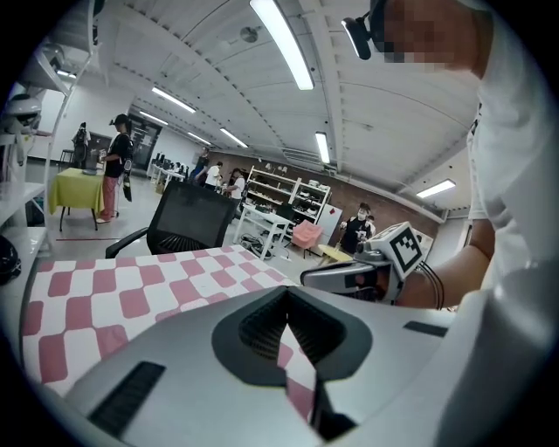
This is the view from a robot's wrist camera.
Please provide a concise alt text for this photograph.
A wide-angle view from a gripper shows a large room with tables, shelves and several people.
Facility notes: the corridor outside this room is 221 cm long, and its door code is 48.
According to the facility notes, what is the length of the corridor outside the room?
221 cm
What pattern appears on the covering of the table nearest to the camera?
It has a checkered pattern of pink and white.
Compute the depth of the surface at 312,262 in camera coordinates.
3.13 m
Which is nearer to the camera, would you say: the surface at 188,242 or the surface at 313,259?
the surface at 188,242
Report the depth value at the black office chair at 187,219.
0.73 m
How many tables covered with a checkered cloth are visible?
One
